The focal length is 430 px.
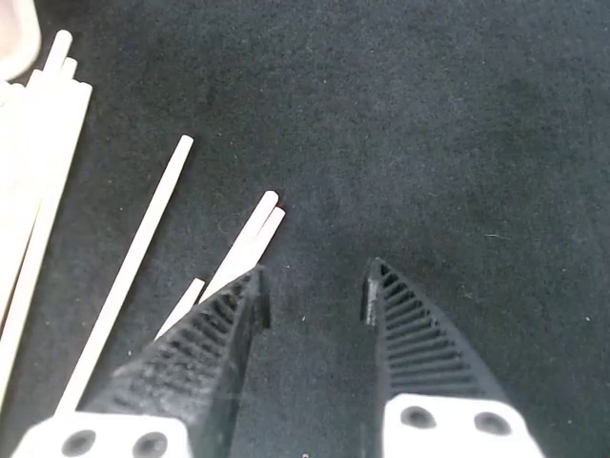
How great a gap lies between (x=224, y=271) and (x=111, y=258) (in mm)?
44

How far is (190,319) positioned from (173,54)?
4.92 inches

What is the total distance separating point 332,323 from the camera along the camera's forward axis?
0.526 feet

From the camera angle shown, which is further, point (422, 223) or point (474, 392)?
point (422, 223)

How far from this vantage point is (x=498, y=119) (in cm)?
17.4

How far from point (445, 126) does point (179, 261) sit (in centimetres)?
11.8

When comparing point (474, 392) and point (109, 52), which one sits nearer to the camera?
point (474, 392)

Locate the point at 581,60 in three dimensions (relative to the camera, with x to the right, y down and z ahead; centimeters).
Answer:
(11.6, -6.7, 17.8)

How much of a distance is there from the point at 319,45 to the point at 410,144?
57 millimetres

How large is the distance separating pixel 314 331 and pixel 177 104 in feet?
0.349

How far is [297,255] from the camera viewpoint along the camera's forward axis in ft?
0.543

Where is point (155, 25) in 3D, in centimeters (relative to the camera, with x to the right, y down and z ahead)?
(-6.2, -8.4, 18.6)

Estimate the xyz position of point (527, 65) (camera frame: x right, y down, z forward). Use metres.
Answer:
(0.093, -0.065, 0.178)

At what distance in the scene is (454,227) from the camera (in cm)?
16.6

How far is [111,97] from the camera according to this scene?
0.180 m

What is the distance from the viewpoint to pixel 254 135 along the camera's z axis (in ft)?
0.575

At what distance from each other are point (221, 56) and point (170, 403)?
0.145 metres

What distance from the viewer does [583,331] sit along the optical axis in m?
0.157

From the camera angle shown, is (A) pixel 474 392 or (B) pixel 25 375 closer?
(A) pixel 474 392

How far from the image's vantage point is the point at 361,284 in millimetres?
162

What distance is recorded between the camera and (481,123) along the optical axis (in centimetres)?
17.4
